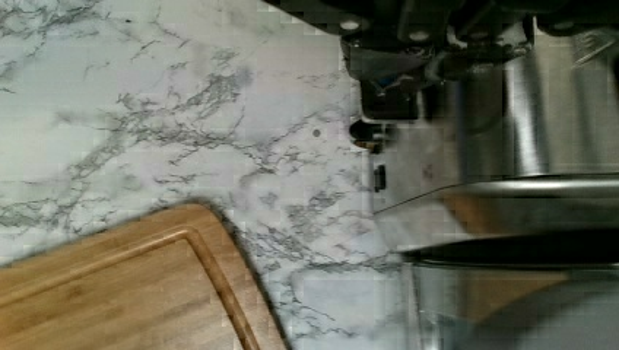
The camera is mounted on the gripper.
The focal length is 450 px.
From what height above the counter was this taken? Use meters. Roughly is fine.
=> The camera is at 0.34 meters.
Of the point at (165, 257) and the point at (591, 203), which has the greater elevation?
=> The point at (591, 203) is higher.
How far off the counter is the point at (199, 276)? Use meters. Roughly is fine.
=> Its height is 0.02 meters.
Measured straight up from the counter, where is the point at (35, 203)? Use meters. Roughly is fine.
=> Its height is 0.00 meters.
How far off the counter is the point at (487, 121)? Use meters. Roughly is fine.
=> It's 0.17 meters up.
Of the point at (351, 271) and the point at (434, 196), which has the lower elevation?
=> It's the point at (351, 271).
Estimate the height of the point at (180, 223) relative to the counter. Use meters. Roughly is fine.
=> It's 0.02 meters up.
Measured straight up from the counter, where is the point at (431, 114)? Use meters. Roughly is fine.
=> It's 0.15 meters up.
